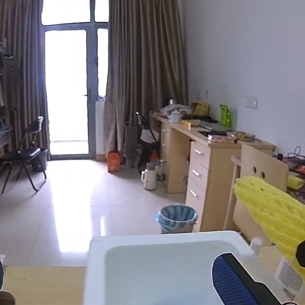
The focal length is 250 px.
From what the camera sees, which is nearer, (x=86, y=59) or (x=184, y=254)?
(x=184, y=254)

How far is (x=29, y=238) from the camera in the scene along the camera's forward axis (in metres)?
1.618

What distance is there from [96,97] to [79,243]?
2371 mm

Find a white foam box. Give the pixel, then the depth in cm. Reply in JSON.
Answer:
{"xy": [188, 244], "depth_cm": 25.6}

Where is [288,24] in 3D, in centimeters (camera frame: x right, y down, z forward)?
(98.6, -90.7, 143.3)

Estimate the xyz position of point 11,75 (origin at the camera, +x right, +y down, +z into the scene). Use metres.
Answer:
(-1.792, -1.077, 2.855)

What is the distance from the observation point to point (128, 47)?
3.265 metres

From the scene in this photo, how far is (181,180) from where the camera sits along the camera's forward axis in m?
2.582

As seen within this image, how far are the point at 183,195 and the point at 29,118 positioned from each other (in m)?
2.286

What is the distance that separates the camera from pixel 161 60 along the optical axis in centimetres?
343.9

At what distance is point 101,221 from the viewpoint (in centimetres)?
199.3

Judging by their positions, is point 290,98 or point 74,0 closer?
point 290,98

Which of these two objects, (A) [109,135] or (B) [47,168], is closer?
(B) [47,168]

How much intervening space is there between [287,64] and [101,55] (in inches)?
102.79

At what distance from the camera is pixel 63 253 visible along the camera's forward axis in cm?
152.2

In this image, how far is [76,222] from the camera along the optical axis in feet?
6.361

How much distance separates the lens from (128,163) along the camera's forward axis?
3.334 m

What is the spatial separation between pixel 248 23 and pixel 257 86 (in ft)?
1.925
